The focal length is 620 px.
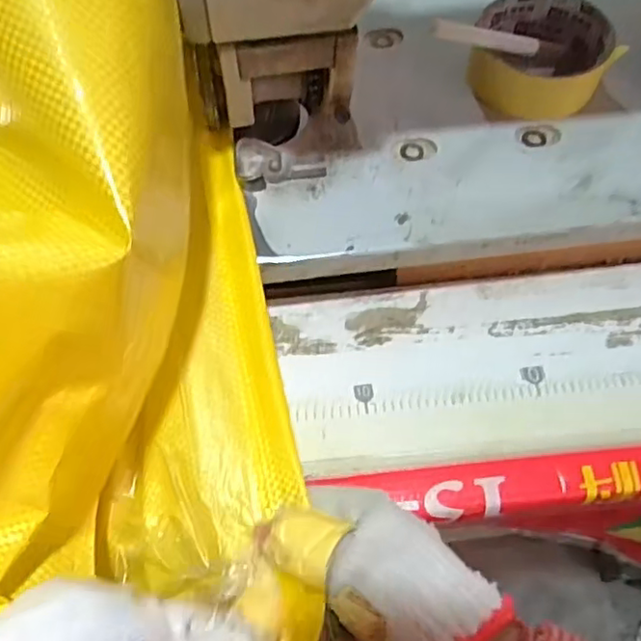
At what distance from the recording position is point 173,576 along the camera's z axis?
11.05 inches

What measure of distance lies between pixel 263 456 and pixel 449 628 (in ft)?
0.363

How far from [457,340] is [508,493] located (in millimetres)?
96

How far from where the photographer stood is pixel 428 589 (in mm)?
234

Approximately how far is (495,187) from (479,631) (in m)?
0.244

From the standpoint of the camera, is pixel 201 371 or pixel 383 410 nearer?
pixel 201 371

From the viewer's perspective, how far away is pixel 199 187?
0.363 m

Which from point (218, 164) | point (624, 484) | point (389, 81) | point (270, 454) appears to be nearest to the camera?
point (270, 454)

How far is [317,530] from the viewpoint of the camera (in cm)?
25.0

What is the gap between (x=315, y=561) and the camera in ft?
0.799

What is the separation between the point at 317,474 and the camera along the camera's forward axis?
0.331 m

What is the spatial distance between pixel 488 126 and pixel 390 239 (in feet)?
0.350

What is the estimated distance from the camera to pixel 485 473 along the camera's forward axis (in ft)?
1.099

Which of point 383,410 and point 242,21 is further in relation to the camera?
point 383,410

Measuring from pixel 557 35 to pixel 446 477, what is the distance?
297 mm

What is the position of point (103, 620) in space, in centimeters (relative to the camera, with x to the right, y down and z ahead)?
(-7.2, 9.9, 19.6)

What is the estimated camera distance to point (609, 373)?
374 millimetres

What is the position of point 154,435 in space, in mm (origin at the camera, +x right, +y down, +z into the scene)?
(-82, 57, 300)

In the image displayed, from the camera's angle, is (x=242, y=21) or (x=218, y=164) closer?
(x=242, y=21)

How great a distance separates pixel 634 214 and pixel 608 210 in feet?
0.047

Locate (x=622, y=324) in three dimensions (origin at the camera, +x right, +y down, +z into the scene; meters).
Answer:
(0.185, 0.003, 0.391)

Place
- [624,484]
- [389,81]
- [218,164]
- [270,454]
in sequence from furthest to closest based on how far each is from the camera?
[389,81] > [218,164] > [624,484] > [270,454]

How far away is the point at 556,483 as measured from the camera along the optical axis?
0.332m
